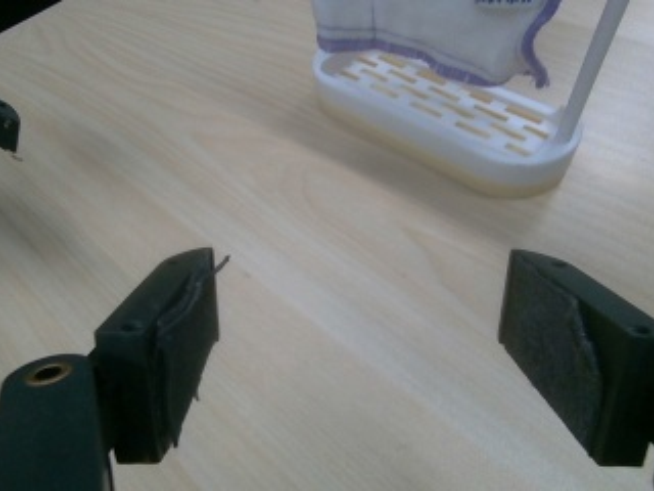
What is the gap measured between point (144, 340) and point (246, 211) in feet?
0.622

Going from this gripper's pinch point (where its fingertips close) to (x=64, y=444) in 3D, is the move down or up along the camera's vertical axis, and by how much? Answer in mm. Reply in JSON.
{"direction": "down", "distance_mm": 16}

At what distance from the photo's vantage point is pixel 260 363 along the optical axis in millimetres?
197

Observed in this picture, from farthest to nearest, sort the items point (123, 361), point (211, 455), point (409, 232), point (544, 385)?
point (409, 232) > point (211, 455) > point (544, 385) > point (123, 361)

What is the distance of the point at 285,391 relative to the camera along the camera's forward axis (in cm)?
18.8

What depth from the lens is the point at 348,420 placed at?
0.586ft

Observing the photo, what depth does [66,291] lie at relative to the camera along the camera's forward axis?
23.1 centimetres

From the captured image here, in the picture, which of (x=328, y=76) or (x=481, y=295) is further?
(x=328, y=76)

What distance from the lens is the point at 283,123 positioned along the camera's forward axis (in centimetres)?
29.1

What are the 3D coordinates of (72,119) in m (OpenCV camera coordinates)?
(-0.186, -0.092, 0.319)

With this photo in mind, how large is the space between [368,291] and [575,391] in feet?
0.451

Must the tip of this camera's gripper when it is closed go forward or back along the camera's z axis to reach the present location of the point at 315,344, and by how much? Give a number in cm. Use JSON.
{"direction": "forward", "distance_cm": 8.7}

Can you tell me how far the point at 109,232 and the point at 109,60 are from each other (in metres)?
0.189

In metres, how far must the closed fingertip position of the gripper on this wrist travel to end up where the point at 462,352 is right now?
0.101

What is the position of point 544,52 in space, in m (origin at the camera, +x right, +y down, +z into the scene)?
(0.149, -0.132, 0.305)

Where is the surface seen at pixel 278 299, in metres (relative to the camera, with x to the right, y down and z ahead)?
(-0.023, 0.026, 0.214)

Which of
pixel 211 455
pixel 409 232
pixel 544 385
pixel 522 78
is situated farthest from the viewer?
pixel 522 78

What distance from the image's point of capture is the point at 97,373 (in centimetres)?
6.4

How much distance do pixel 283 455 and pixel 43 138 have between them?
0.278m

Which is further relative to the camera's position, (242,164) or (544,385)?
(242,164)

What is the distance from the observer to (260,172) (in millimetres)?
266

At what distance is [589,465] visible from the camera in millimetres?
161

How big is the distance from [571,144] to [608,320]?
0.581 feet

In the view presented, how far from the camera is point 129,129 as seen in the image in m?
0.304

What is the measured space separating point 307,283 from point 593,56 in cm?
15.7

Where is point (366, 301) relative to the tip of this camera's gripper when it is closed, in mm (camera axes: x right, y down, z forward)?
(12, 20, 96)

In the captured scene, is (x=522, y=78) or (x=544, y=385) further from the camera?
(x=522, y=78)
